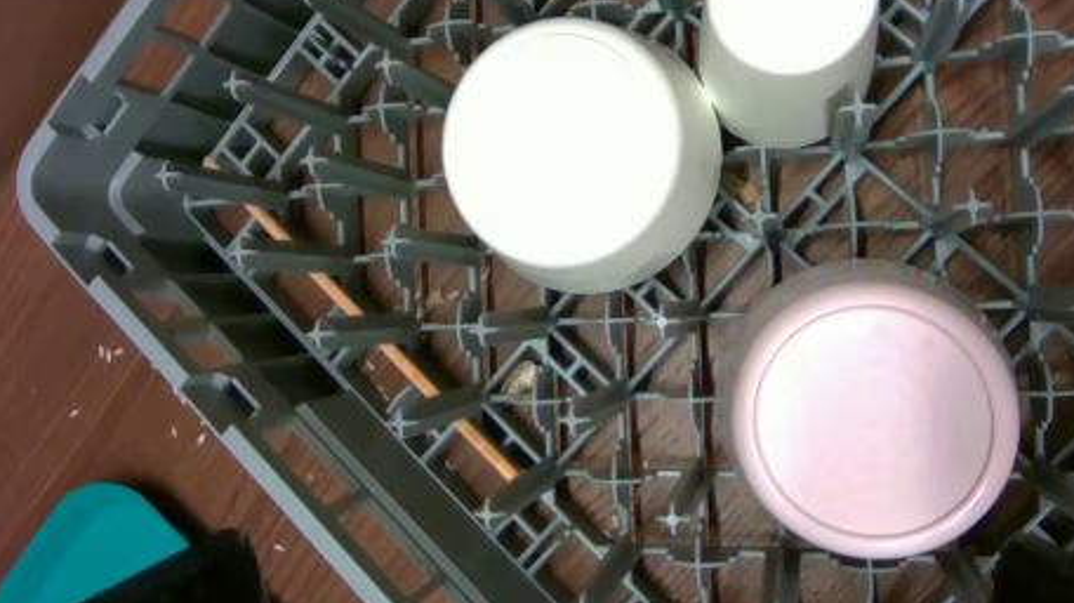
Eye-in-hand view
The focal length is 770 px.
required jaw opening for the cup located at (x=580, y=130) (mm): 114
